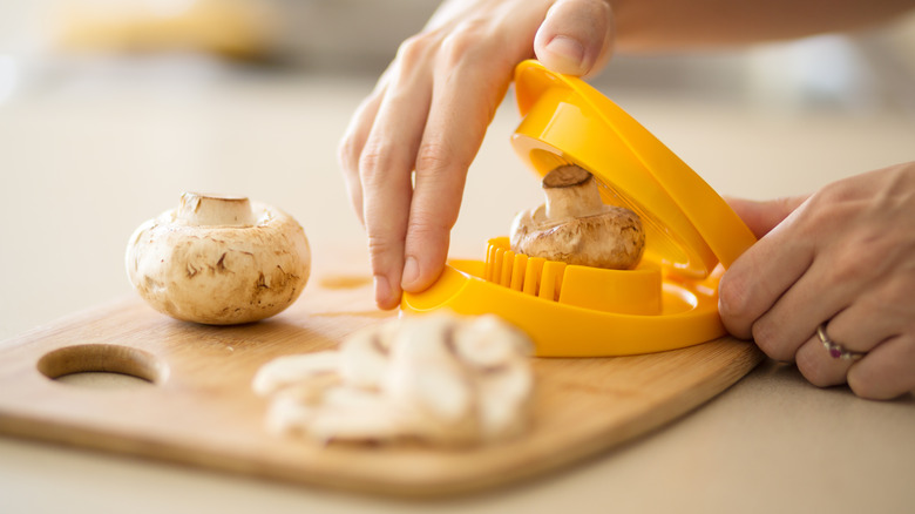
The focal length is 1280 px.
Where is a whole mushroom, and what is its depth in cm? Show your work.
Position in the image: (218, 261)
Opposite edges: (127, 261), (310, 261)
Size in the image = 310 - 127 = 183 px
Physical size: about 6.1 cm
Depth = focal length * physical size / size in the image = 1280 * 6.1 / 183 = 42.7 cm
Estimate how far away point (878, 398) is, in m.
0.402
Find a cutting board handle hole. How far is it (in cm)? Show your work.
Position in the image: (102, 364)
Opposite edges: (38, 362), (167, 369)
Size in the image = sqrt((167 - 38)^2 + (369 - 362)^2) = 129 px
Physical size: about 4.2 cm
Depth = focal length * physical size / size in the image = 1280 * 4.2 / 129 = 41.7 cm
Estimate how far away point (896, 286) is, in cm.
39.3
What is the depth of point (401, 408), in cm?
33.8
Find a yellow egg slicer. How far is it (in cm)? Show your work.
Position in the image: (584, 290)
Opposite edges: (560, 75), (634, 353)
Size in the image = sqrt((634 - 560)^2 + (353 - 75)^2) = 288 px
Physical size: about 9.6 cm
Depth = focal length * physical size / size in the image = 1280 * 9.6 / 288 = 42.7 cm
